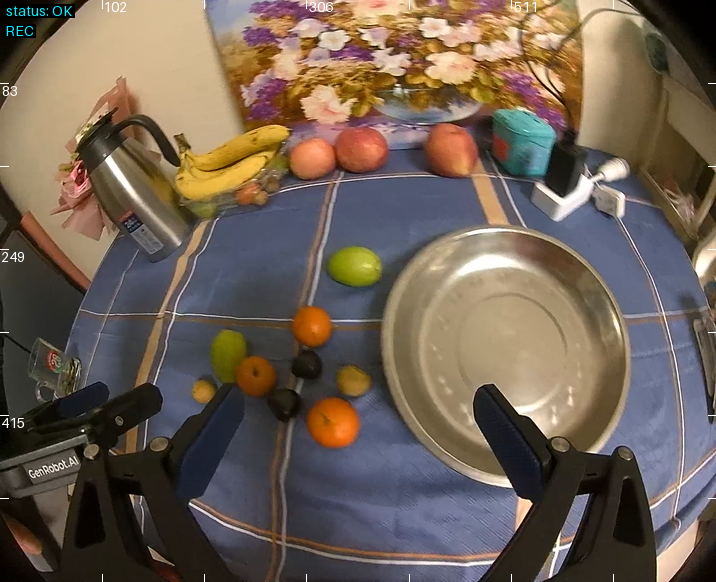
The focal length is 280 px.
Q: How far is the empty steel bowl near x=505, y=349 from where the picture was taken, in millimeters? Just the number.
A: 212
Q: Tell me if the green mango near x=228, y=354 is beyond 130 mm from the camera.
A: yes
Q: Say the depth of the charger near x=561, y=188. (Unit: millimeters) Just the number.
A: 241
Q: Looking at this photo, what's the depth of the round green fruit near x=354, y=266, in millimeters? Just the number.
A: 249
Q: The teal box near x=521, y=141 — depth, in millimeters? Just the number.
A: 266
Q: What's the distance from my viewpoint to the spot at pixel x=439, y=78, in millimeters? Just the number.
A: 283
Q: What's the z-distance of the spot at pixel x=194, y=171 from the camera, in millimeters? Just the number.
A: 359
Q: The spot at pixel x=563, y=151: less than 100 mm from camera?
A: no
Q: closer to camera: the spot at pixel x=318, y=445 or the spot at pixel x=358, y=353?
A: spot at pixel x=318, y=445
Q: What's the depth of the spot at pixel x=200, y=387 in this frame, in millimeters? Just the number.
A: 227
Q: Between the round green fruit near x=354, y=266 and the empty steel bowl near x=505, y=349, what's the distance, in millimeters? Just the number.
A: 156
